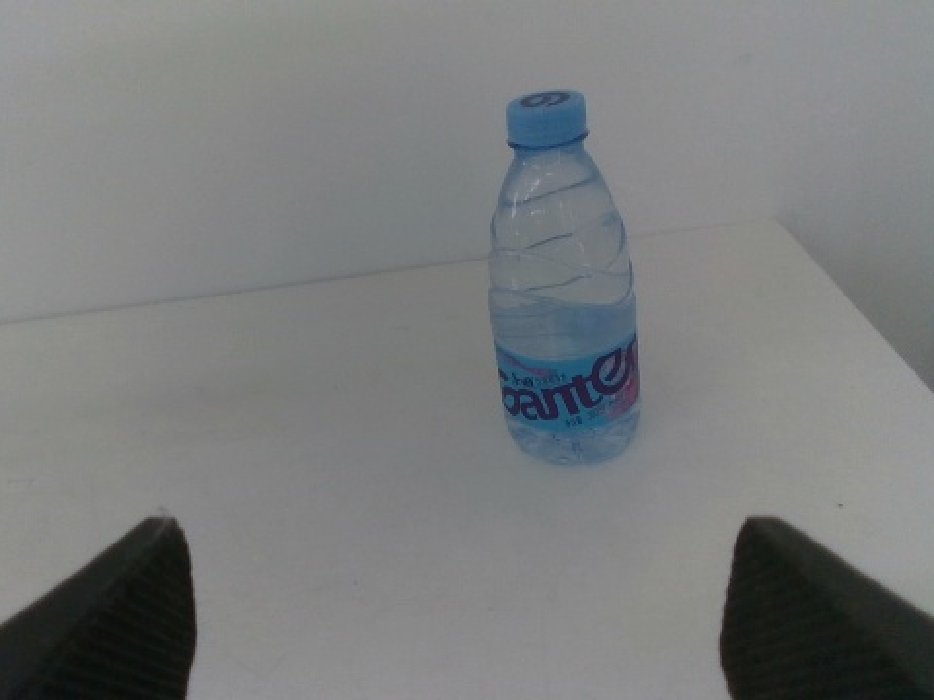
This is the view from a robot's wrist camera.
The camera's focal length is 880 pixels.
approach-axis distance from the jaw tips to the bottle at 561,269: 25.7 centimetres
L/R offset from the fingertips to the bottle at 561,269: 5.6 centimetres right
